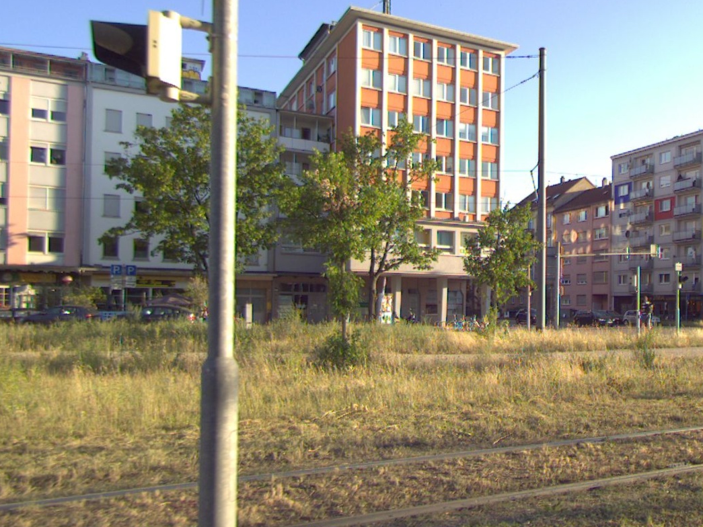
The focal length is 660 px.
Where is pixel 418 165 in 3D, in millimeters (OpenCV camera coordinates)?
(5387, -7390, 52078)

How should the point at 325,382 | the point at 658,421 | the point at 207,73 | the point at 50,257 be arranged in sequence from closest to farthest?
1. the point at 207,73
2. the point at 658,421
3. the point at 325,382
4. the point at 50,257

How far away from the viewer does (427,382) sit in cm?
1200

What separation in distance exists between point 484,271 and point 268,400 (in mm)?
13308

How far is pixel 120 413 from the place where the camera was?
9.07 m

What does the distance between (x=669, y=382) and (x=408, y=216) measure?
3256 cm

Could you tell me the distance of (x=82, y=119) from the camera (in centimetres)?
5109

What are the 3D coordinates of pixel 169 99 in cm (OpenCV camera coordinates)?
(-76, -68, 308)

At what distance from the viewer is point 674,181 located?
235 feet

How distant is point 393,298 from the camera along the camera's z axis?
52.9 metres

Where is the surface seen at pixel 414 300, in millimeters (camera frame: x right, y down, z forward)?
(5652, 3191, 58272)

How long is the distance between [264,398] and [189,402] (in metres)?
1.07

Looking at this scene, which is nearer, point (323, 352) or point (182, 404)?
point (182, 404)

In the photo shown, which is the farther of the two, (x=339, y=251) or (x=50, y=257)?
(x=50, y=257)

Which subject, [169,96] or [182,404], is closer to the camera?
[169,96]

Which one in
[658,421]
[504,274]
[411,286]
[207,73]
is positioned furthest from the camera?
[411,286]

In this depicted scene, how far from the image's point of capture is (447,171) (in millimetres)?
52736

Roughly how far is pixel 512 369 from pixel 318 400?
448 centimetres

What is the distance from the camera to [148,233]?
5206 cm

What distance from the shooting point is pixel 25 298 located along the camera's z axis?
49.5m

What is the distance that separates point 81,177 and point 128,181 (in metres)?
7.64

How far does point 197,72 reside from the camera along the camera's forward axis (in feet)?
10.3

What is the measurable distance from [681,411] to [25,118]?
50.6 metres
